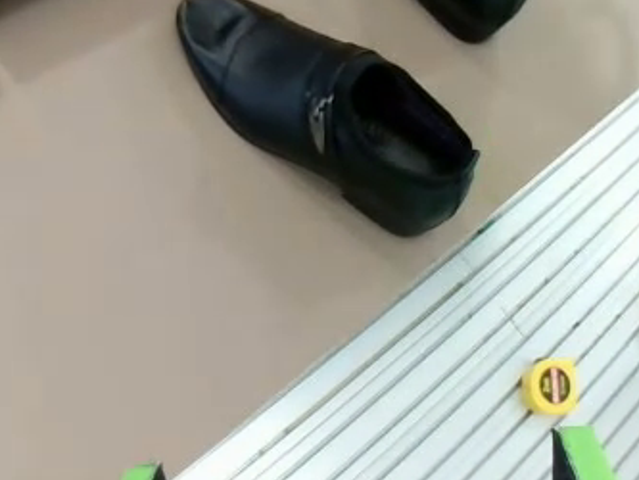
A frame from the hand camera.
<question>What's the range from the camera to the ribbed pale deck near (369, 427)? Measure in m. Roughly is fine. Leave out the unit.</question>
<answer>0.65</answer>
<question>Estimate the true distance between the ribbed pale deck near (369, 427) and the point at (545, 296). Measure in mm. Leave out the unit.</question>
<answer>252</answer>
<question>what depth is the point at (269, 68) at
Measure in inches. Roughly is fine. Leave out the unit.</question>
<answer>20</answer>
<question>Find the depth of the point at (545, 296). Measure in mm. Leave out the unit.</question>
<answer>740</answer>
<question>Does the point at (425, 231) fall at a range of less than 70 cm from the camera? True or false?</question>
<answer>True.</answer>
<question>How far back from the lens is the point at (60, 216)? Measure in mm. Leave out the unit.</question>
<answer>488</answer>
